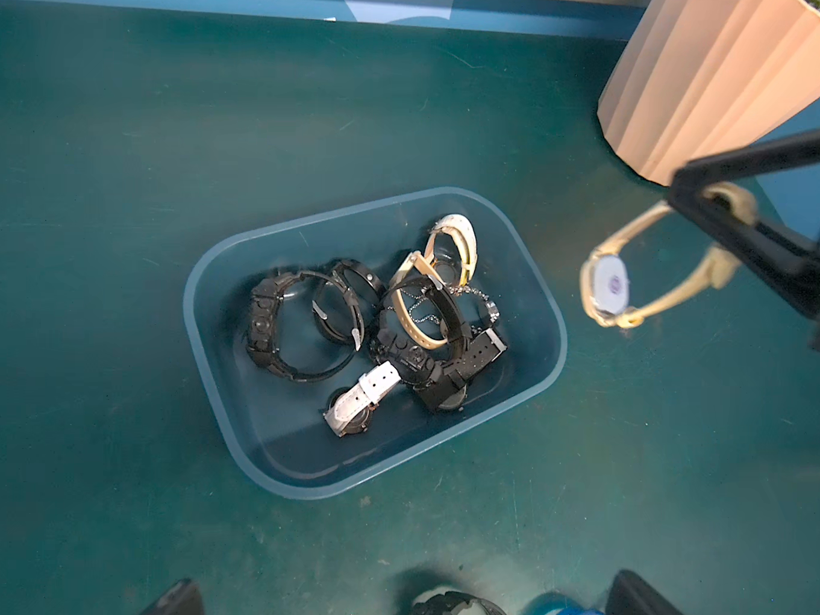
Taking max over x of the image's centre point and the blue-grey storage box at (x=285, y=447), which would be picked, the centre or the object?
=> the centre
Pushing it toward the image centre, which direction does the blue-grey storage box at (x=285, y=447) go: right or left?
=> right
